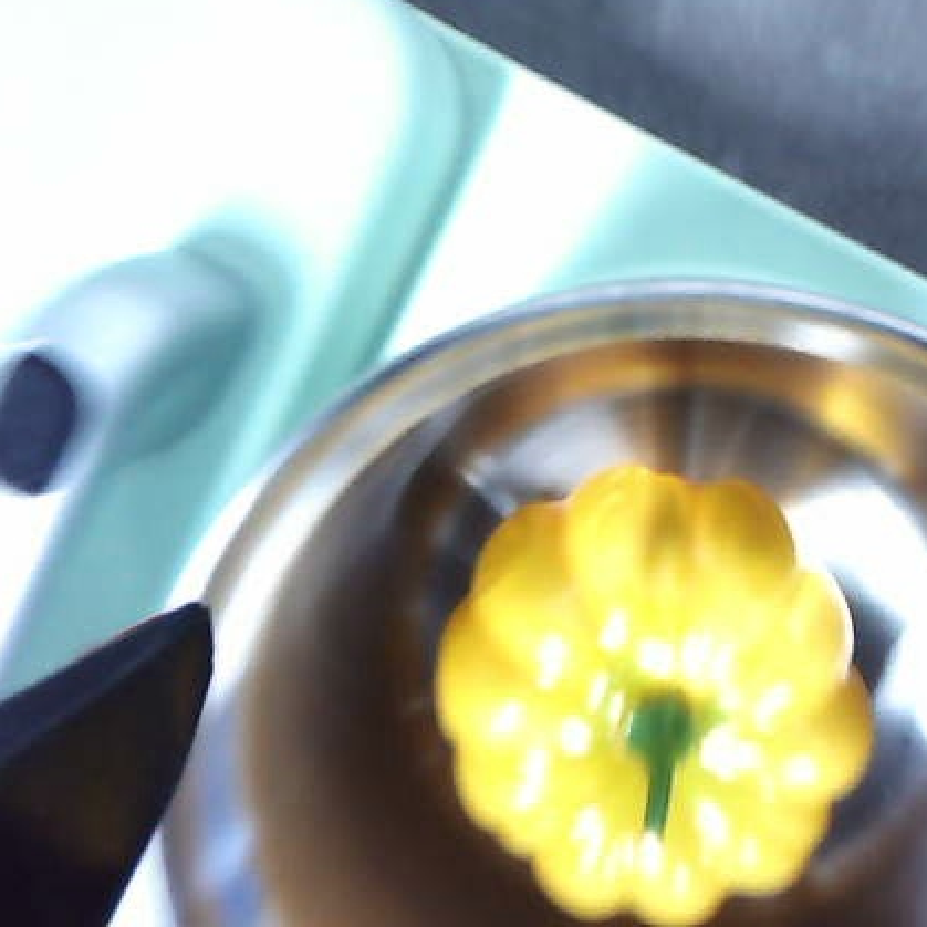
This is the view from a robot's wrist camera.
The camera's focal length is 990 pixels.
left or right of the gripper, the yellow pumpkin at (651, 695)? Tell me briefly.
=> Aligning the TCP with the yellow pumpkin at (651, 695) requires a shift to the right.
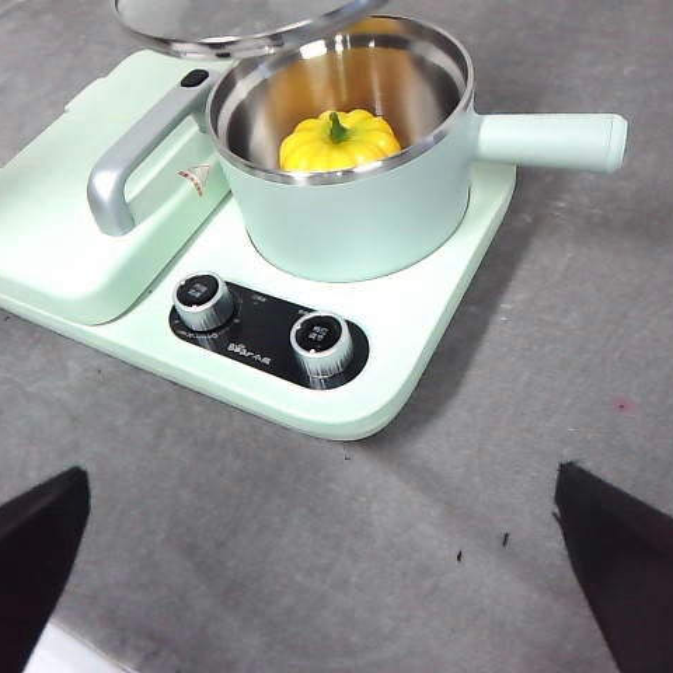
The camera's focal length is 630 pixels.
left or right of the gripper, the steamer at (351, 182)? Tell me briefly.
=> Aligning the TCP with the steamer at (351, 182) requires a shift to the right.
